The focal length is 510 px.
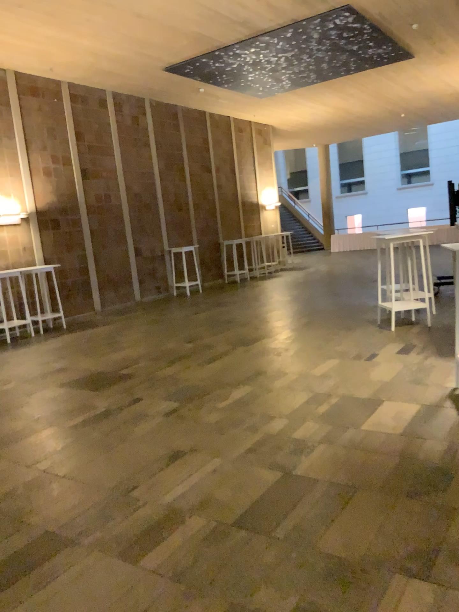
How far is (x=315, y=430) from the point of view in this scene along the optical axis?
142 inches

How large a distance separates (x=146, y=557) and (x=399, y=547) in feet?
3.79

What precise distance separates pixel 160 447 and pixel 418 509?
5.77 ft

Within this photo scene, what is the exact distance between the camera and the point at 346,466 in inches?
121

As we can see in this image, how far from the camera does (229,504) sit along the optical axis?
9.09ft

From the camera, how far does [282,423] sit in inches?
149

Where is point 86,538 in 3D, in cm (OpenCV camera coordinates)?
(-72, 121, 259)

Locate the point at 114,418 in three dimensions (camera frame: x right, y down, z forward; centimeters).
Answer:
(-94, 99, 424)

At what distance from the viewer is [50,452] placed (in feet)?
12.2

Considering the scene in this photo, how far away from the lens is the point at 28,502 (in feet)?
9.88

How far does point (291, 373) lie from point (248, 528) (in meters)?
2.49

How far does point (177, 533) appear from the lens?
256 centimetres

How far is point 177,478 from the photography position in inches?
122

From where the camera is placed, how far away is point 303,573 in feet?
7.11

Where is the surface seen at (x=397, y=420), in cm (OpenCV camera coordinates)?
(119, 86, 362)

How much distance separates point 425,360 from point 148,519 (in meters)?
3.22
